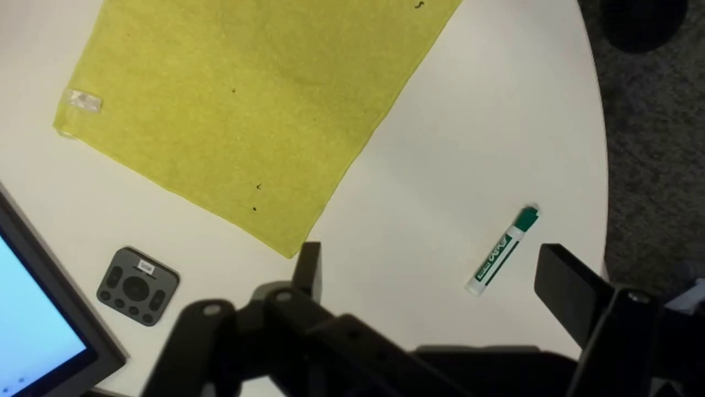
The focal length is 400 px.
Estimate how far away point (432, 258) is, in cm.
48.2
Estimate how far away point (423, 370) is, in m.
0.078
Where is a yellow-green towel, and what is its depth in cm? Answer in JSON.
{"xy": [248, 110], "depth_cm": 44.9}
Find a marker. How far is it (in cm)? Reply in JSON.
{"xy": [501, 250], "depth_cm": 46.6}
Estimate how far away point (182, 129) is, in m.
0.458
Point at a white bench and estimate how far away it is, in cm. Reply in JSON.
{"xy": [408, 209], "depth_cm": 47.0}
